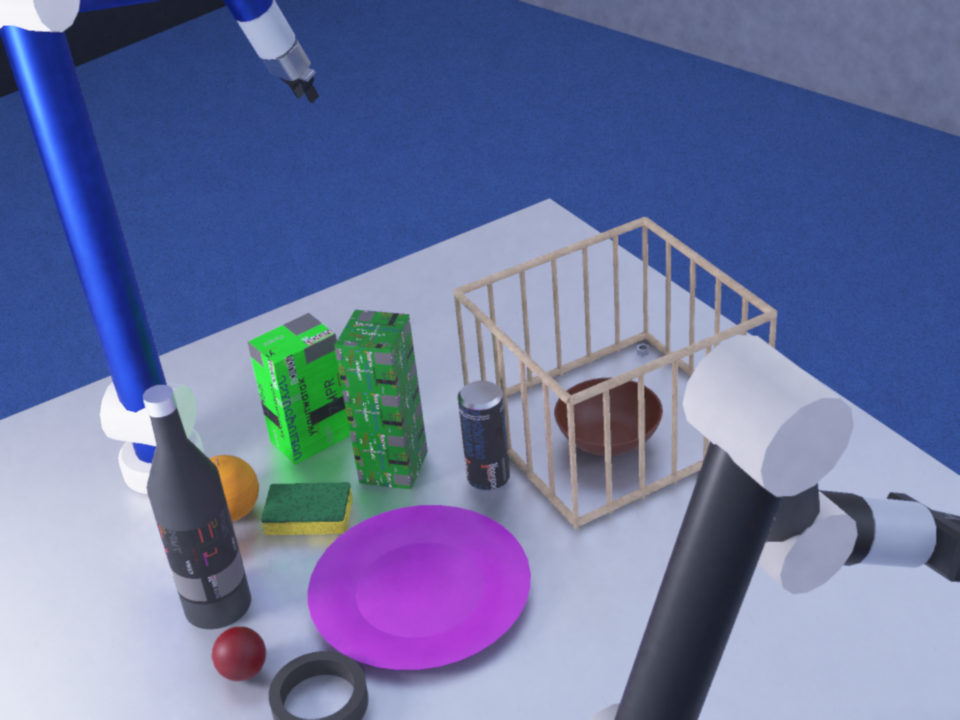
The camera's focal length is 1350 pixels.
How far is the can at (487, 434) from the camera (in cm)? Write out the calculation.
Physical size ≈ 5.2 cm
Opposite edges: (462, 437), (506, 433)
Size in the image = sqrt((506 - 462)^2 + (437 - 433)^2) = 44 px
Distance = focal length * physical size / size in the image = 1350 * 5.2 / 44 = 159.5 cm
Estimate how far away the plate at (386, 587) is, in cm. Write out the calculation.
Physical size ≈ 24.7 cm
Opposite edges: (308, 587), (529, 587)
Size in the image = 529 - 308 = 221 px
Distance = focal length * physical size / size in the image = 1350 * 24.7 / 221 = 150.9 cm
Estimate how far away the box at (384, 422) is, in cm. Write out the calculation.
Physical size ≈ 22.4 cm
Opposite edges: (369, 311), (393, 487)
Size in the image = sqrt((393 - 369)^2 + (487 - 311)^2) = 178 px
Distance = focal length * physical size / size in the image = 1350 * 22.4 / 178 = 169.9 cm
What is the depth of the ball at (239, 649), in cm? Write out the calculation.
Physical size ≈ 5.5 cm
Opposite edges: (239, 626), (239, 680)
Size in the image = 680 - 626 = 54 px
Distance = focal length * physical size / size in the image = 1350 * 5.5 / 54 = 137.5 cm
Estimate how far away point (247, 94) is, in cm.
467.2
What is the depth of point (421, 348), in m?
1.878
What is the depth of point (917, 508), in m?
1.190
